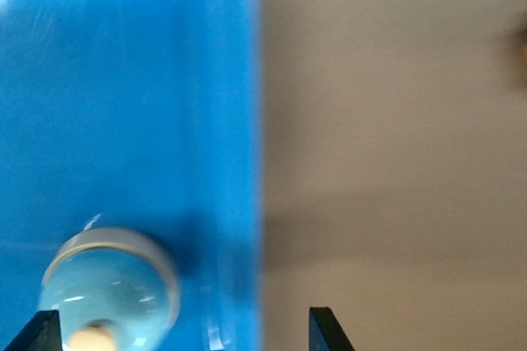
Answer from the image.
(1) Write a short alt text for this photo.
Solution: Rounded object on a blue surface
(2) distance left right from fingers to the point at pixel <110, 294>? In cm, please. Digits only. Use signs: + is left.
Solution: 3
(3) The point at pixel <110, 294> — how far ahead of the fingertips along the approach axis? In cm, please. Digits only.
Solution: 1
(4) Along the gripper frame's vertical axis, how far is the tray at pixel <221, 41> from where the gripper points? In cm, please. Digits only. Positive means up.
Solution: 10
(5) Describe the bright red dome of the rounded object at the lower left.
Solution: The dome of that object isn't red; it is light blue and glossy, with a pale rim.
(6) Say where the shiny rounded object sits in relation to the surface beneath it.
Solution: The shiny rounded object sits on the blue surface, near its right edge.
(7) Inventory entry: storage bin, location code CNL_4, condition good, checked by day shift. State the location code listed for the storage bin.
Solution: The storage bin's location code is CNL_4.
